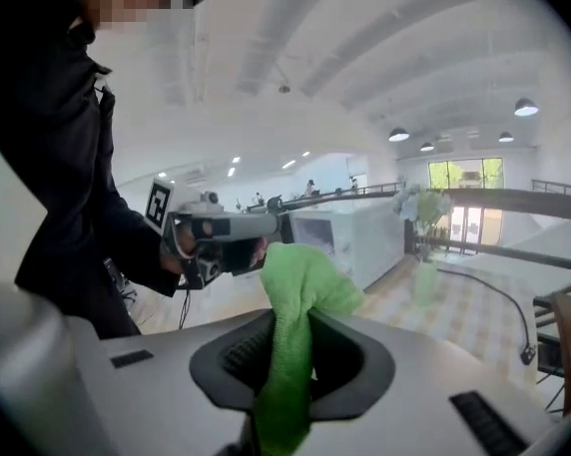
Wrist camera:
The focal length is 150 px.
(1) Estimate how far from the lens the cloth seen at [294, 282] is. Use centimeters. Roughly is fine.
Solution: ~10 centimeters
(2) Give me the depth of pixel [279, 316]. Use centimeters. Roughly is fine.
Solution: ~9 centimeters
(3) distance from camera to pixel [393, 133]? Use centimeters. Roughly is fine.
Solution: ~276 centimeters
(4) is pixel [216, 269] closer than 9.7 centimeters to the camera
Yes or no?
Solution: no
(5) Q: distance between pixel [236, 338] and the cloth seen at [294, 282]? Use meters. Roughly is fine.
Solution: ~0.05 meters
